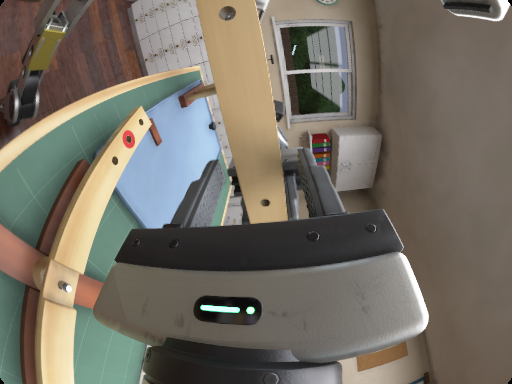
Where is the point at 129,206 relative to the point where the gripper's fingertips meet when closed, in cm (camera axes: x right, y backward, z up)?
(-21.0, -11.4, -4.6)

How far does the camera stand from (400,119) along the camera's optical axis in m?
1.471

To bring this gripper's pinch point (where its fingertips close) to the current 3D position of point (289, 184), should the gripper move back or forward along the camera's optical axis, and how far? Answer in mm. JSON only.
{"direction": "forward", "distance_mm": 76}

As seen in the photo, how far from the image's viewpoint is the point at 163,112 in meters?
0.391

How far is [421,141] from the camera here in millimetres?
1212

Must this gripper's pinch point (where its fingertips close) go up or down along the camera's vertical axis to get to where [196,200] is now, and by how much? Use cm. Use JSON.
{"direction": "down", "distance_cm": 2.7}

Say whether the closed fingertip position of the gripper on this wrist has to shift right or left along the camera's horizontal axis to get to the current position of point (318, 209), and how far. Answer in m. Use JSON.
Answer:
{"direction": "right", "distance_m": 0.027}

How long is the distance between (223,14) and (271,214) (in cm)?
16.9

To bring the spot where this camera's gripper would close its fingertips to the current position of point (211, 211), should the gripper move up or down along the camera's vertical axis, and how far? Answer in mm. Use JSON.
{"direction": "down", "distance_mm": 35}

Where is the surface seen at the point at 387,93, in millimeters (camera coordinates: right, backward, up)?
(1468, -1575, 1100)

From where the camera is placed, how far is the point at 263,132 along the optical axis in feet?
0.422

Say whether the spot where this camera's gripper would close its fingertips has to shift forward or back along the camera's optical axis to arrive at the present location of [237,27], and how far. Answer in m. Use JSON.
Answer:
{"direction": "back", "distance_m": 0.066}

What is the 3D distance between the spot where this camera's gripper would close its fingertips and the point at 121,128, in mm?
189

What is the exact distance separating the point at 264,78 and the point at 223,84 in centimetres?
2.7

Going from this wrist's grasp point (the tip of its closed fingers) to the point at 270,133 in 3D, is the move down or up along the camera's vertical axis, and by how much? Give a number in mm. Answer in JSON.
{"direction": "up", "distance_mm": 19}

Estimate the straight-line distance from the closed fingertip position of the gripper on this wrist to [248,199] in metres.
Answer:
0.034

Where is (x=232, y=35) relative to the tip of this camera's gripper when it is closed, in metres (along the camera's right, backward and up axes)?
(-0.017, 0.062, 0.074)

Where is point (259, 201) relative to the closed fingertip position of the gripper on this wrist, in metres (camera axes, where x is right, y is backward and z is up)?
(0.000, -0.016, -0.030)

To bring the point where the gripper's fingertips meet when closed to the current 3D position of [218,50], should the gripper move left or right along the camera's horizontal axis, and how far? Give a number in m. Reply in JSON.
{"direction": "left", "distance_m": 0.026}
